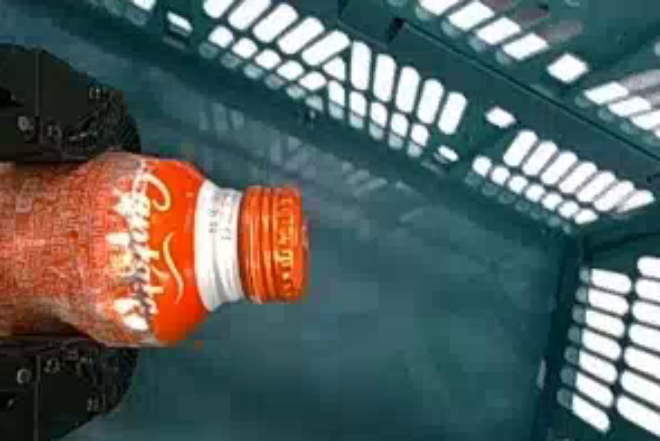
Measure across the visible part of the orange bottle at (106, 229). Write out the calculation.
Real span ≈ 5.7 cm
Endpoints: (106, 153), (106, 343)
Span in pixels = 343 - 153 = 190 px
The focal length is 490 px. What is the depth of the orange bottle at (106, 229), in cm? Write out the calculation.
Distance = focal length × real span / span in pixels = 490 × 5.7 / 190 = 14.7 cm
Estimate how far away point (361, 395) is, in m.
0.292
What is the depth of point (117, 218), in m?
0.132
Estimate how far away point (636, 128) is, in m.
0.222
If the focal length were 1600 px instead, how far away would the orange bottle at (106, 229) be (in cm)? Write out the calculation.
Distance = focal length × real span / span in pixels = 1600 × 5.7 / 190 = 48.0 cm
